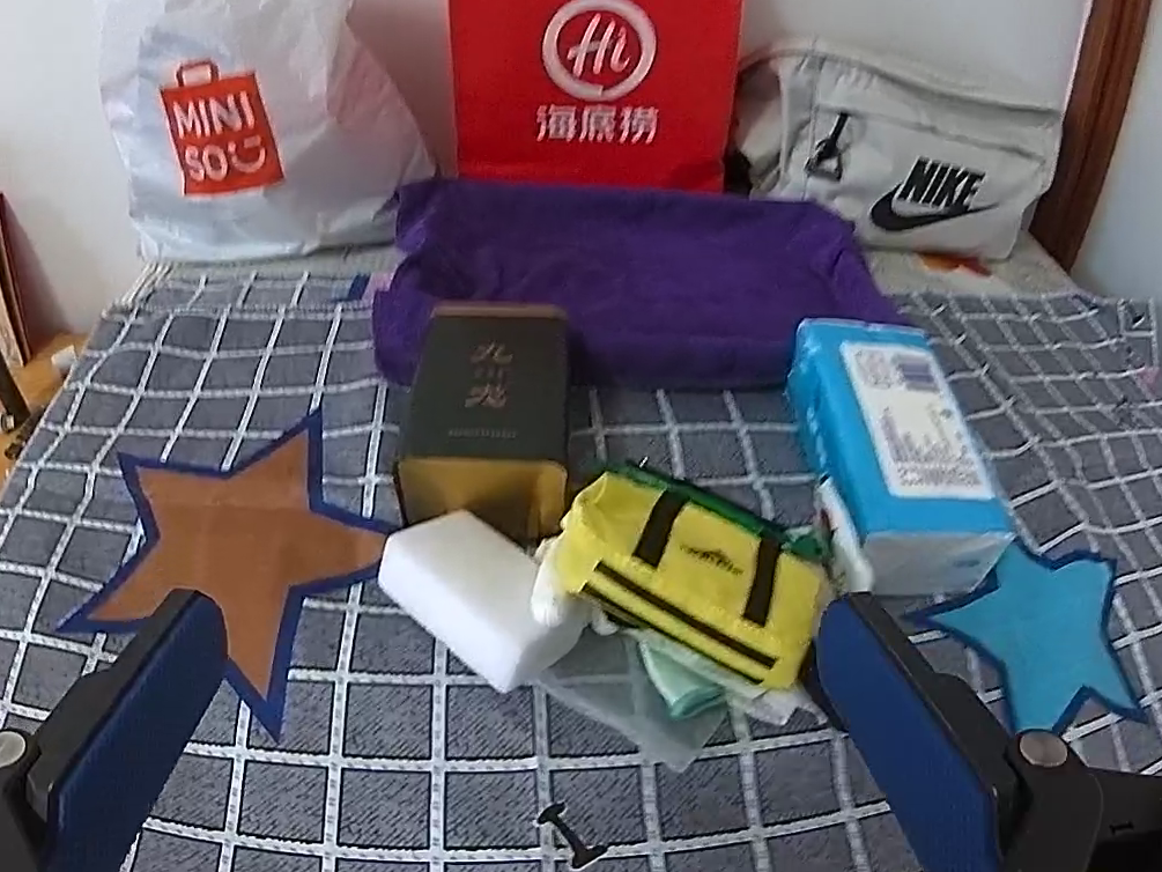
The white foam block at (453, 574) narrower than 3.3 inches? Return a boolean. True
in the image, relative to the white foam block at (453, 574), is the blue tissue pack left or right? Right
Which way, up or down in the image, would the blue tissue pack have to slide to end up at the white foam block at (453, 574)? Down
